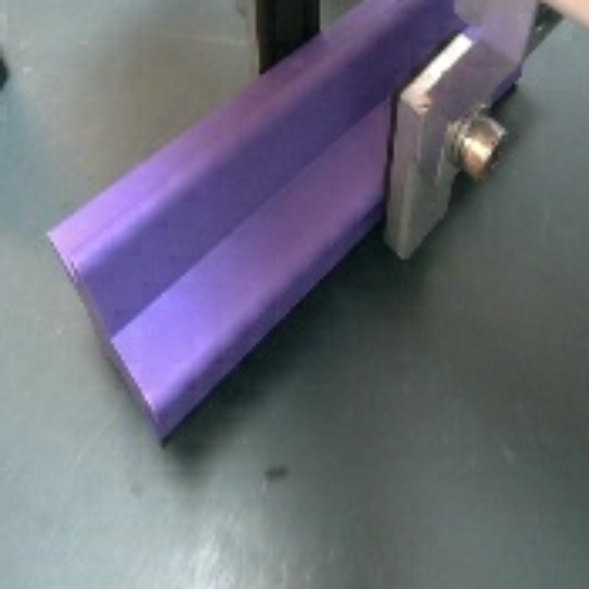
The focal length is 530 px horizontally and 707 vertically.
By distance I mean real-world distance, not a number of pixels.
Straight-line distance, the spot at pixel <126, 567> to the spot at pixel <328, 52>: four inches.
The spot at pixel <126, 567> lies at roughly five inches from the camera.
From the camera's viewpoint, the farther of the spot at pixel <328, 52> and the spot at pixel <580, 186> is the spot at pixel <580, 186>.
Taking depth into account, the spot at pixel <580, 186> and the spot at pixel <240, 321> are five inches apart.
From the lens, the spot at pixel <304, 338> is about five inches away.
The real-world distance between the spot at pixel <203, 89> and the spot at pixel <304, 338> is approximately three inches.
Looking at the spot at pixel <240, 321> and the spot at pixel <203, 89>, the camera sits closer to the spot at pixel <240, 321>.
